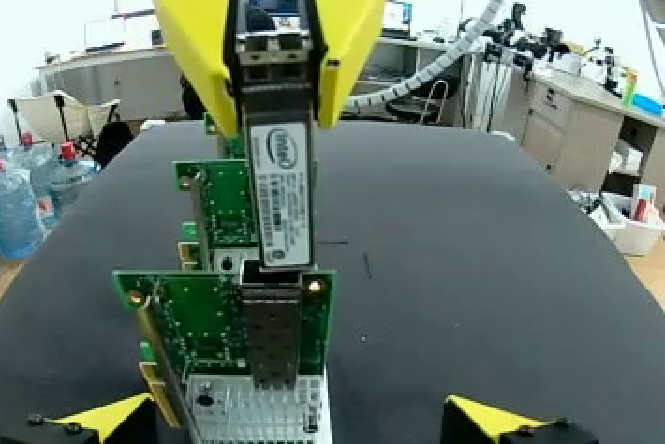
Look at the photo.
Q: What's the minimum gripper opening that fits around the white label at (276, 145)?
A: 1.3 cm
